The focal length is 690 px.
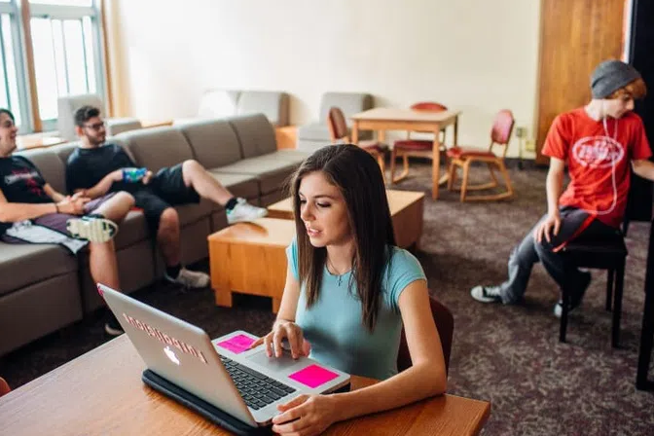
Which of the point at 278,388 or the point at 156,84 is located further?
the point at 156,84

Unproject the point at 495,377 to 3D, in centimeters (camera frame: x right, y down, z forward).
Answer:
(69, 65, 282)

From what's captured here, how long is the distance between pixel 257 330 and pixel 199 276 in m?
0.74

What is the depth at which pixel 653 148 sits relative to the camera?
189 inches

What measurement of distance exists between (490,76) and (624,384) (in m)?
5.03

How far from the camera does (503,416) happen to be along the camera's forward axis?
99.0 inches

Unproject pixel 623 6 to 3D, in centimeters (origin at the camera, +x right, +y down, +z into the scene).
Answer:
(270, -193, 631)

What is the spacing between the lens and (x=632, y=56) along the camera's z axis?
4642 millimetres

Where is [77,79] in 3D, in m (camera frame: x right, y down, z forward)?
(-3.08, -1.71, 8.57)

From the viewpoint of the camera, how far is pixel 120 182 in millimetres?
4021

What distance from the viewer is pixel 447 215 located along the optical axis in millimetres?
5464

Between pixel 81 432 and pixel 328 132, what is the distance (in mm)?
6440

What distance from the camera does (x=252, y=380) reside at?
1270 mm

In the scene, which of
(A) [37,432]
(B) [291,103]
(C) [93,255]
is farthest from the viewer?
(B) [291,103]

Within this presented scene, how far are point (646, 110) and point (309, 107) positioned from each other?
430cm

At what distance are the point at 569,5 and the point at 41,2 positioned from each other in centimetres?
569

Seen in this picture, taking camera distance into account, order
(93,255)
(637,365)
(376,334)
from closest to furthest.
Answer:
(376,334), (637,365), (93,255)

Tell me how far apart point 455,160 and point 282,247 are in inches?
117

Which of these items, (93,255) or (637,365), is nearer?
(637,365)

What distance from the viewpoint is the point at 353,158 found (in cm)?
145

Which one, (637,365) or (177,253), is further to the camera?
(177,253)

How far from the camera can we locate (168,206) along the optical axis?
12.9 feet

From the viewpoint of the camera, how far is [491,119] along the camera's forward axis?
734 centimetres
